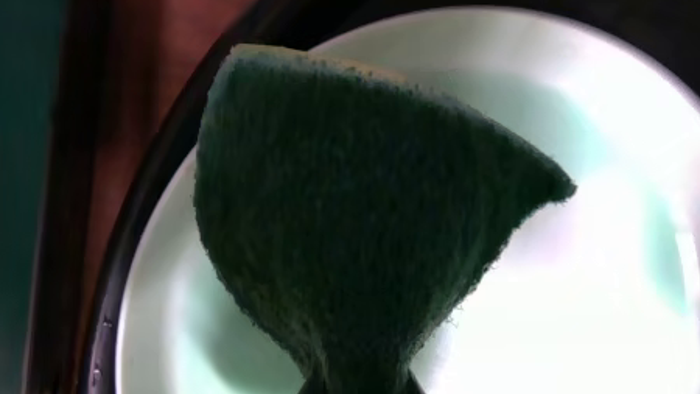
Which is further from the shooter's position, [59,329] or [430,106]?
[59,329]

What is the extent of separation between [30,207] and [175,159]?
0.046 m

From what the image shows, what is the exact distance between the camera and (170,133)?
126 mm

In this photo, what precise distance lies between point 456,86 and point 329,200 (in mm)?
85

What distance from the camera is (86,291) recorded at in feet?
0.460

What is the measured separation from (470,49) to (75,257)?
0.124 m

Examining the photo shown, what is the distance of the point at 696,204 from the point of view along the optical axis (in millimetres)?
154

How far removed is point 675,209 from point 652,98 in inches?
1.46

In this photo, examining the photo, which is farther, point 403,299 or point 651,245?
point 651,245

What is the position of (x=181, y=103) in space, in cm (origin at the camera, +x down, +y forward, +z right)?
(-2.3, 12.8, -4.2)

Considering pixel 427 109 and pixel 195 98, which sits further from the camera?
pixel 195 98

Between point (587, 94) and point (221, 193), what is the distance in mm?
119

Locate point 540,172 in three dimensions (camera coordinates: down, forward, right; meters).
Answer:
(-0.004, 0.080, 0.031)

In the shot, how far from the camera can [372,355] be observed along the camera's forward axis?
78 millimetres

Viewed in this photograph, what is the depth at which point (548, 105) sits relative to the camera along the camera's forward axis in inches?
5.93

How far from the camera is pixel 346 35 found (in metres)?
0.130

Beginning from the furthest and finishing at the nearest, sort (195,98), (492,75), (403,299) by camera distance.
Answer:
(492,75) → (195,98) → (403,299)

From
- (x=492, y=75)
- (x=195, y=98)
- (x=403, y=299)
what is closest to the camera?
(x=403, y=299)

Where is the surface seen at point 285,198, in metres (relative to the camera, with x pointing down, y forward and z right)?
(0.000, 0.076, -0.010)

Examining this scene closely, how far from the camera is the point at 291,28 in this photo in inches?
5.30

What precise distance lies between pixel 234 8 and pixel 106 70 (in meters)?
0.038

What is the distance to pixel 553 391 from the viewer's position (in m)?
0.157

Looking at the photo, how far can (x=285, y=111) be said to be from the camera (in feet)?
0.249
